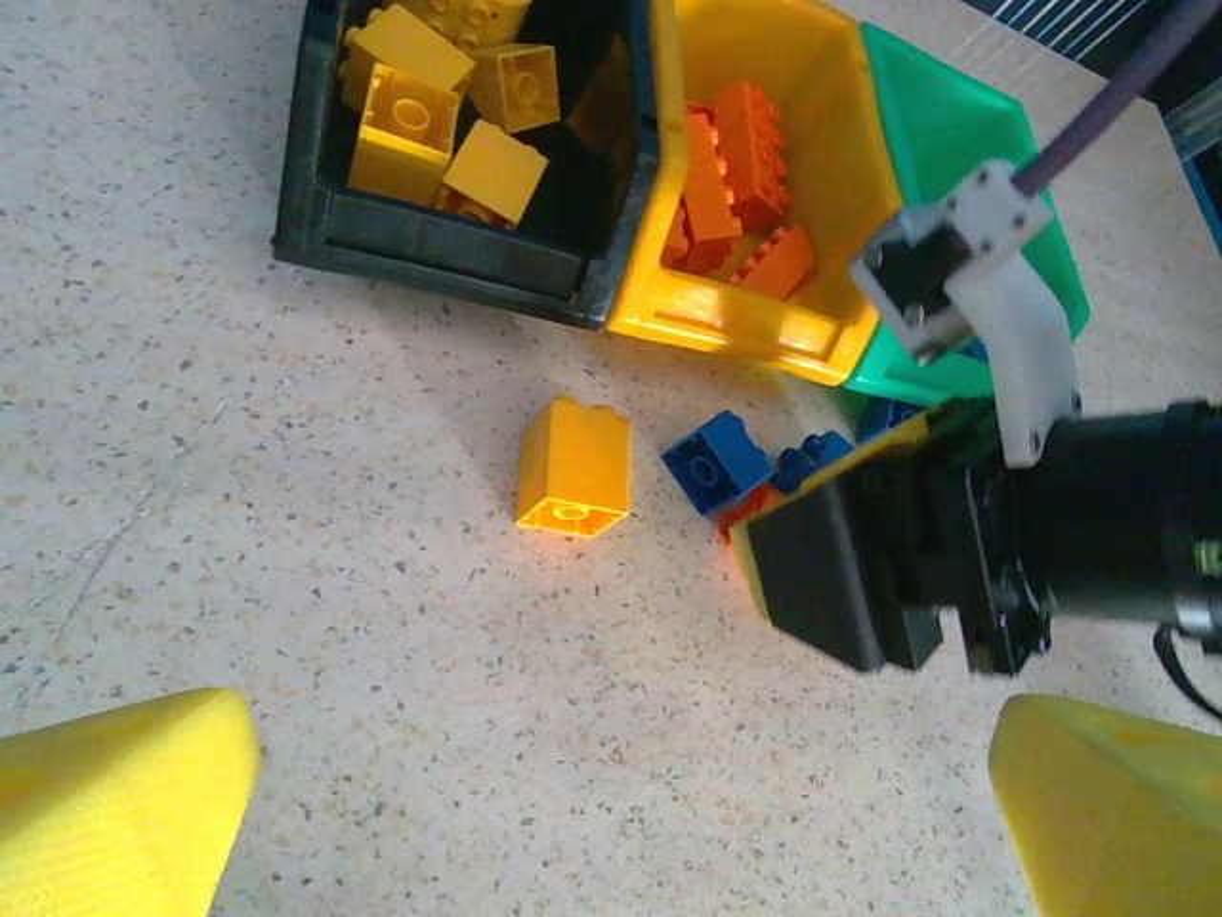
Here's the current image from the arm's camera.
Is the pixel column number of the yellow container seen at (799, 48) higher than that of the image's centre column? yes
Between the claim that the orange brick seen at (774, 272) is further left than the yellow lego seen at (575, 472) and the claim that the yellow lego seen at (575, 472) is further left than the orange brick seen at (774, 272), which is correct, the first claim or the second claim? the second claim
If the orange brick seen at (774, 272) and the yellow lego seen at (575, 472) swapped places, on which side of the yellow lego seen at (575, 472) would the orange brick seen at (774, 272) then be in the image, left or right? left
